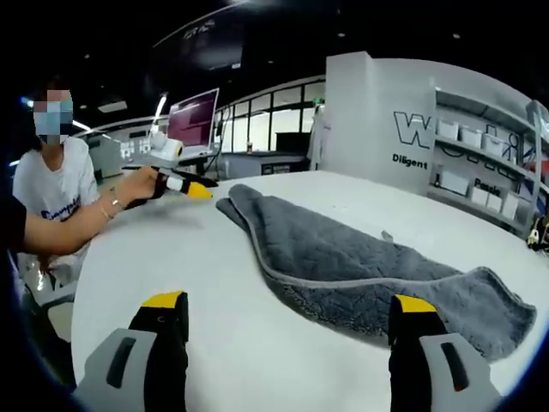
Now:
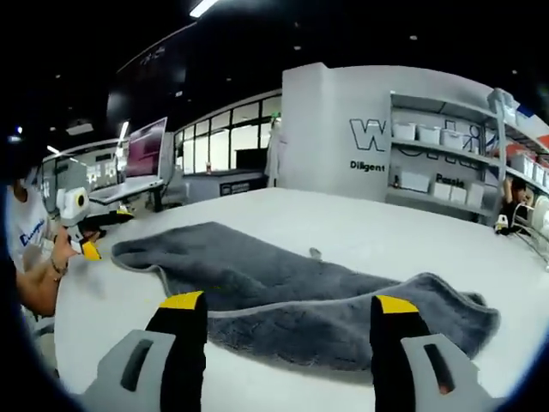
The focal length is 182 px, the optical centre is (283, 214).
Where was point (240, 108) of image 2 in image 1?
[281, 92]
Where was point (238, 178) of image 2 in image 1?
[279, 159]
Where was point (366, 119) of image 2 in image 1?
[410, 113]
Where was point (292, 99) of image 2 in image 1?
[336, 86]
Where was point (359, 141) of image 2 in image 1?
[403, 134]
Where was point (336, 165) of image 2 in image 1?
[379, 156]
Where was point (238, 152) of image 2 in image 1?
[278, 135]
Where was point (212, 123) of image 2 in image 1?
[252, 104]
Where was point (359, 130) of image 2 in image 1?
[403, 124]
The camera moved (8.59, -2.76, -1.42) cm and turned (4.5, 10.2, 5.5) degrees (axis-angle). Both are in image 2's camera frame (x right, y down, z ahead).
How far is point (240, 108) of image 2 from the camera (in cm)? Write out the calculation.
Match in image 1: (281, 92)
Lens distortion: too large to triangulate
Estimated depth ≈ 386.5 cm
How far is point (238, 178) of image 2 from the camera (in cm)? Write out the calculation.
Match in image 1: (279, 159)
Lens distortion: small
Corrected for the turn = (279, 159) rotated by (-4.5, -10.2, -5.5) degrees = (242, 175)
Disparity in x = 242 - 238 = 4 px, too small to triangulate
Estimated depth ≈ 242.2 cm
